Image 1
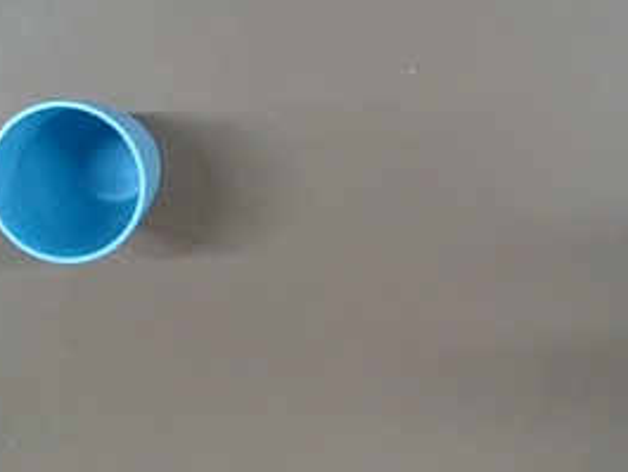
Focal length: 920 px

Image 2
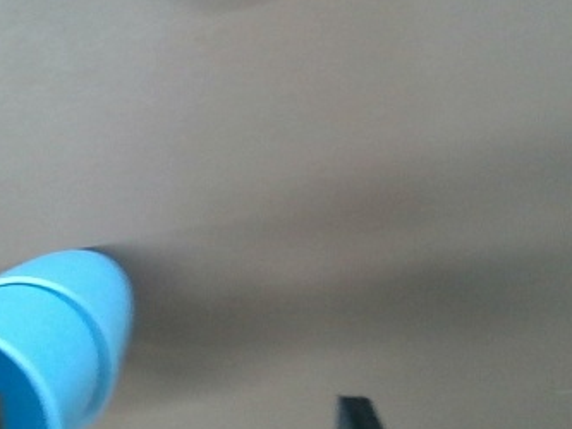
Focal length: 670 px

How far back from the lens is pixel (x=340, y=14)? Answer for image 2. Somewhere near 0.37 meters.
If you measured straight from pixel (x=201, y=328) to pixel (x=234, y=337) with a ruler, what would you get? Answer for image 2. Best guess: 0.02 meters.
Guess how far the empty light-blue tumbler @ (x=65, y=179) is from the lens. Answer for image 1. 0.53 meters, roughly.
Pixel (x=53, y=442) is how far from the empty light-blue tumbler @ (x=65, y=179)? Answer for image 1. I get 0.17 meters.
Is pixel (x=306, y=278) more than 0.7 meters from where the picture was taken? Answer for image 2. No
